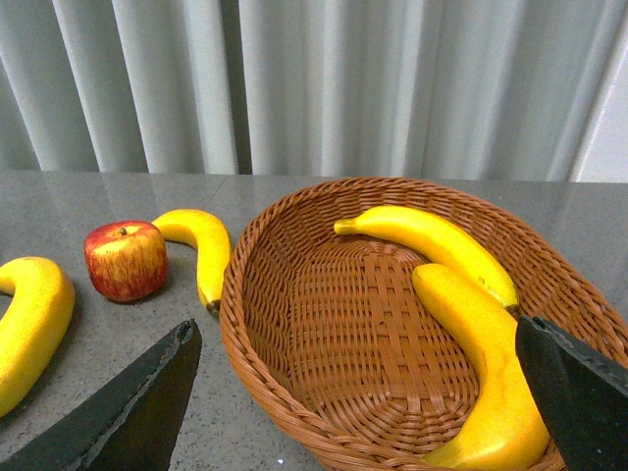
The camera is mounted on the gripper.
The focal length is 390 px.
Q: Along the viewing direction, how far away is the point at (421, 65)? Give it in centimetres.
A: around 55.7 centimetres
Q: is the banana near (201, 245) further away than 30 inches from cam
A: no
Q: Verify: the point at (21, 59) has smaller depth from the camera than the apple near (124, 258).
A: no
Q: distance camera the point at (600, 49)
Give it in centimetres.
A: around 54.3 centimetres
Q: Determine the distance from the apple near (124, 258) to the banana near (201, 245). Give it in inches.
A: around 2.9 inches
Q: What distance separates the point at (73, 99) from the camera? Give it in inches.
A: around 24.7 inches
